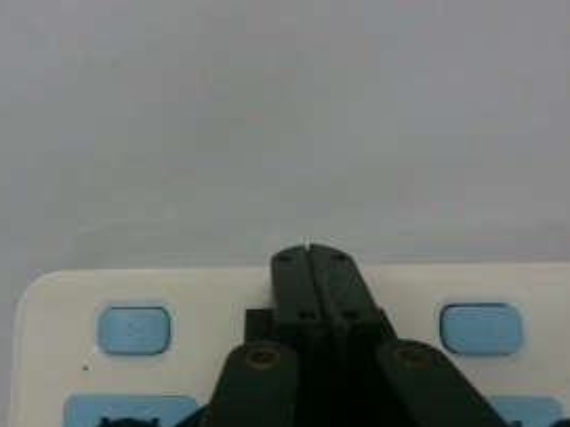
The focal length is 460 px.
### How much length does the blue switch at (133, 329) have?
18 millimetres

